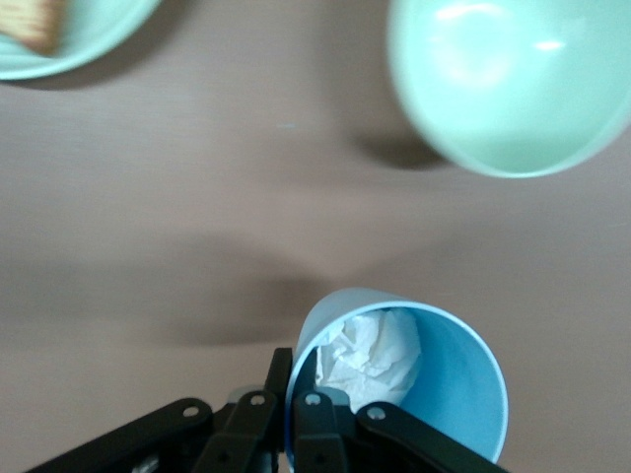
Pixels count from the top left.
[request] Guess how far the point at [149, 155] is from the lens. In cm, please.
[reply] 21.7 centimeters
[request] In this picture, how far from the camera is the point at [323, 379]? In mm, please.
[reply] 177 millimeters
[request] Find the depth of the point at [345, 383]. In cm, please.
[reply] 18.0 centimeters
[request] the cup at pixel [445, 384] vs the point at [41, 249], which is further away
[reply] the point at [41, 249]
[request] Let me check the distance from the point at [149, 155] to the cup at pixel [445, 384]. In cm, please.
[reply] 19.8 centimeters
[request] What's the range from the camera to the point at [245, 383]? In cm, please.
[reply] 26.5 centimeters
